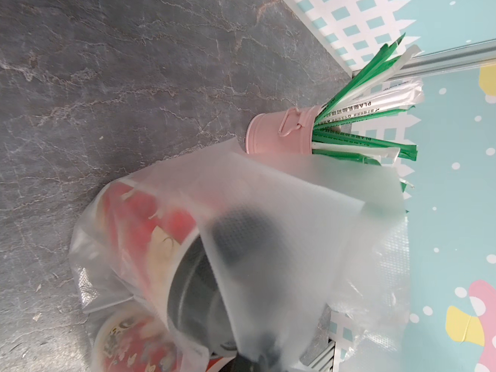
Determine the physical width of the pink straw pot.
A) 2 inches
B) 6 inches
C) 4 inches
A)

